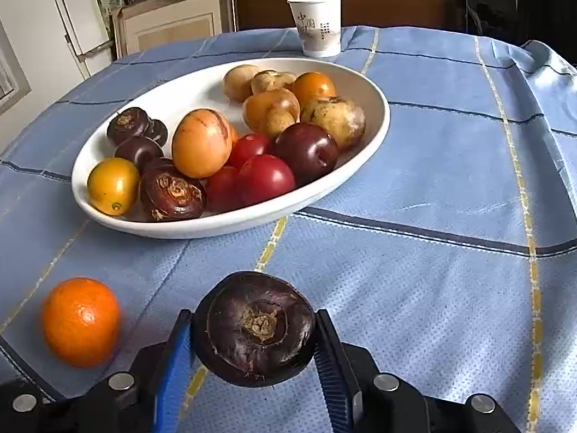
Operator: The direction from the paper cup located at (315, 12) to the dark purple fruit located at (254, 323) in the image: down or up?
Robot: down
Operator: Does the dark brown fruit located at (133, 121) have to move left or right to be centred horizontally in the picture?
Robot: right
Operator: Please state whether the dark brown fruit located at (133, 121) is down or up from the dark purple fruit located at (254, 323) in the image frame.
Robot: up
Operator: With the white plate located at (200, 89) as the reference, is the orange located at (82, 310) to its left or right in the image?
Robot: left
